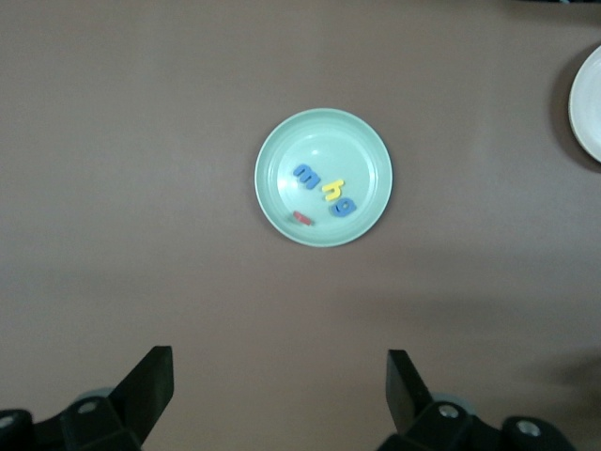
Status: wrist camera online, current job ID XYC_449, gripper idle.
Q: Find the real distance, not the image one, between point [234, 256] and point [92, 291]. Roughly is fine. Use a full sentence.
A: The real-world distance between point [234, 256] and point [92, 291] is approximately 24 centimeters.
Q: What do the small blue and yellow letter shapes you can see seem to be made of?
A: They seem to be made of plastic or foam.
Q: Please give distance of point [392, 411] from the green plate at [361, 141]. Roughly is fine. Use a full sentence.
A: In the real scene, point [392, 411] and the green plate at [361, 141] are separated by 45 centimeters, point to point.
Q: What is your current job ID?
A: XYC_449
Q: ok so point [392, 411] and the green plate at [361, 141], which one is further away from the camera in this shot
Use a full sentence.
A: Of the two, point [392, 411] and the green plate at [361, 141], the farther is the green plate at [361, 141].
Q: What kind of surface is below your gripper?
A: A plain, brownish-grey flat surface
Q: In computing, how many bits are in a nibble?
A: Four bits
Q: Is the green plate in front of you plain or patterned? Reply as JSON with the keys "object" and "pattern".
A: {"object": "green plate", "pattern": "plain"}
